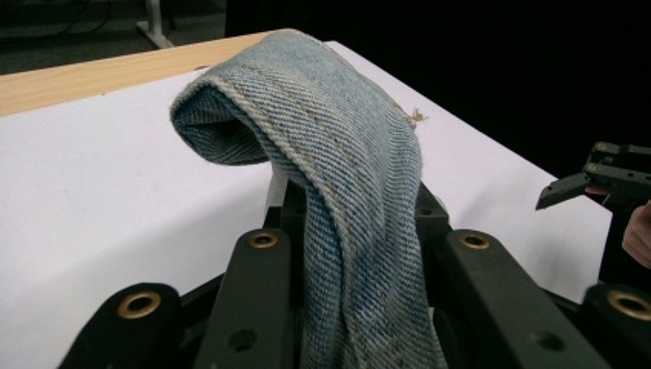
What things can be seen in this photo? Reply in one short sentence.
A piece of blue fabric, black gripper jaws, a white surface with a wooden edge, another black gripper and part of a hand are in view.
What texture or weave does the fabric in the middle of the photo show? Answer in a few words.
Diagonal denim twill weave
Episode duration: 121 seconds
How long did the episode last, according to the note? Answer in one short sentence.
The episode lasted 121 seconds.
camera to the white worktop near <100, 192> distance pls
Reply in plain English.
The white worktop near <100, 192> sits about 26.8 cm away.
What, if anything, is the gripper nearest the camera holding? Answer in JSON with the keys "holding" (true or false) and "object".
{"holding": true, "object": "folded piece of blue denim"}
